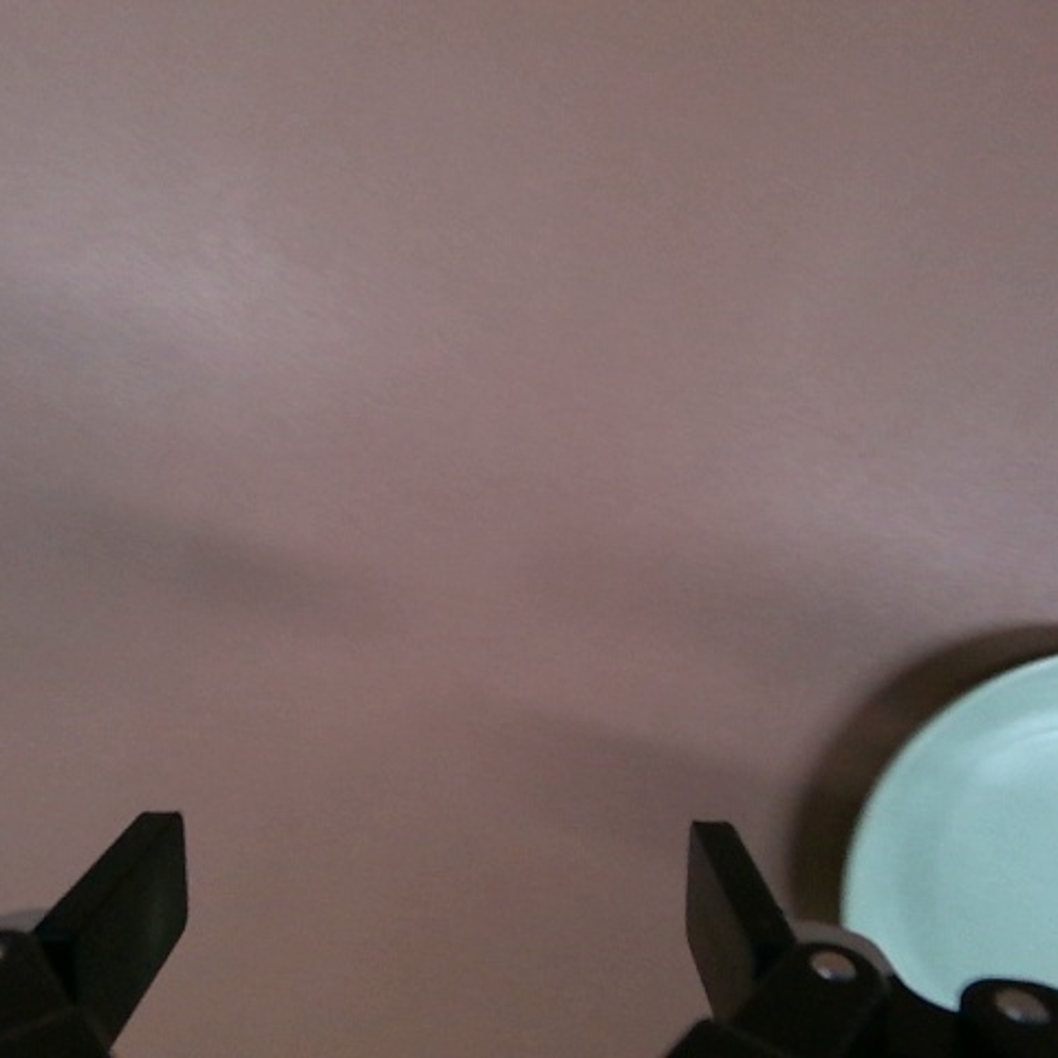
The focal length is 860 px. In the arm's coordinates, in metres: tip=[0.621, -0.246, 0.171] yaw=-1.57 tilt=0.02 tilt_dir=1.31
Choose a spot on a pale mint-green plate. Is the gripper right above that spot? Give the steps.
Pale mint-green plate: pixel (1037, 827)
Where the gripper would land: (473, 657)
Gap right in the picture ≈ 0.223 m
Gap up in the picture ≈ -0.071 m
Picture right, in the arm's axes = (cos(yaw), sin(yaw)) = (cos(-1.57), sin(-1.57)) = (0.001, -1.000)
Picture up, in the arm's axes = (-sin(yaw), cos(yaw)) = (1.000, 0.001)
Move = gap right · picture right + gap up · picture up = 0.223 · (0.001, -1.000) + (-0.071) · (1.000, 0.001) = (-0.071, -0.223) m
New position = tip + move = (0.621, -0.246) + (-0.071, -0.223) = (0.550, -0.469) m
Distance to move = √((-0.071)² + (-0.223)²) = 0.234 m
Lined up (within 0.02 m)? 0.234 ≥ 0.02, so no
